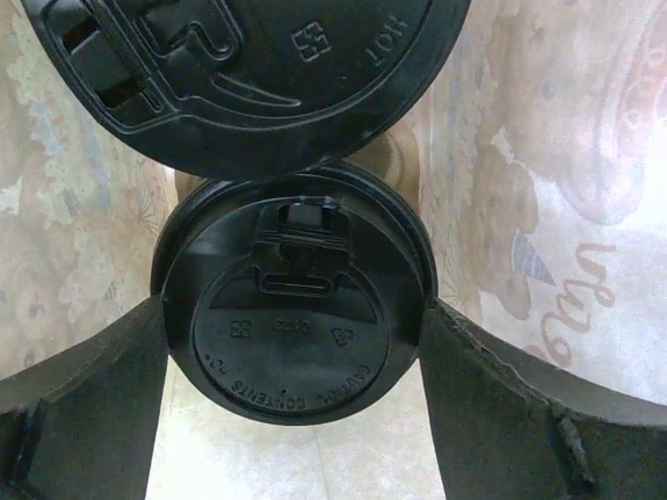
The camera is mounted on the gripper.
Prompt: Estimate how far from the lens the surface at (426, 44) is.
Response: About 103 mm.

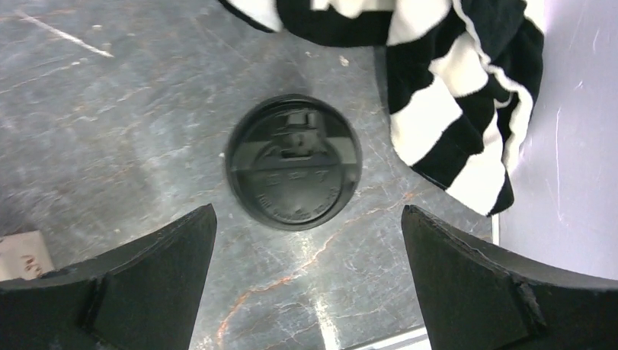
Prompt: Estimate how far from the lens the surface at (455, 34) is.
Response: About 277 mm.

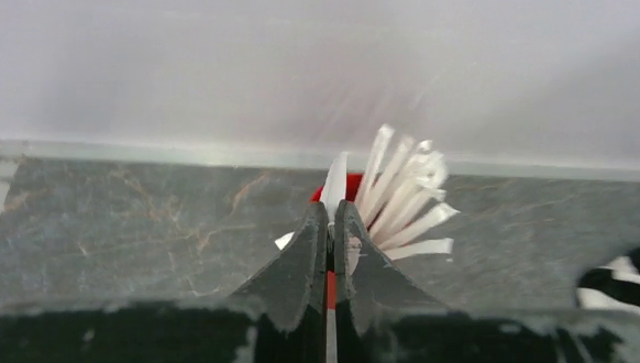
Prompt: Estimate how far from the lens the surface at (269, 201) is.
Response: About 630 mm.

